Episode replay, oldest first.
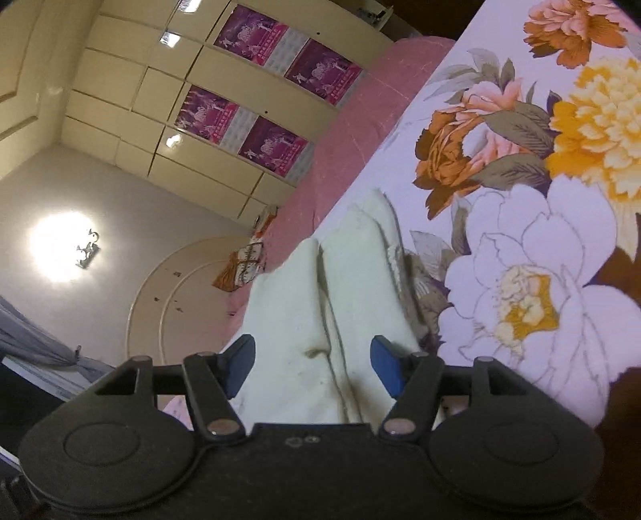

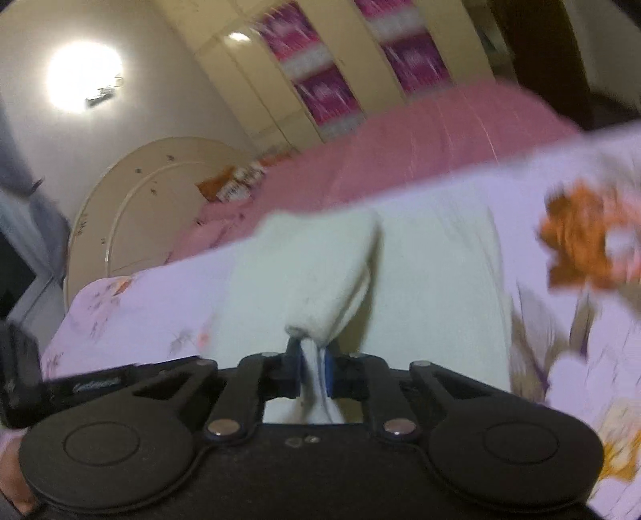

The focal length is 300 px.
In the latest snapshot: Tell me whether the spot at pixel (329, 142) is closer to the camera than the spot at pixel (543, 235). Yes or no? no
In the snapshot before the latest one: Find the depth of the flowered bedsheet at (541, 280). About 0.11 metres.
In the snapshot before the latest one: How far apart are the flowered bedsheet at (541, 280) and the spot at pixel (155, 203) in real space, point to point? Close to 2.64 metres.
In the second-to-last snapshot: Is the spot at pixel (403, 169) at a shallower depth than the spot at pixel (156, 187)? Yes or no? yes
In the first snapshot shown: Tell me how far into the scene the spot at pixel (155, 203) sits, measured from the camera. 2.22 metres from the camera.
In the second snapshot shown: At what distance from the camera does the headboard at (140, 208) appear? Close to 1.40 metres.
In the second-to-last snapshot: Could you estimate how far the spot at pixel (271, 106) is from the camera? 2.05 metres from the camera.
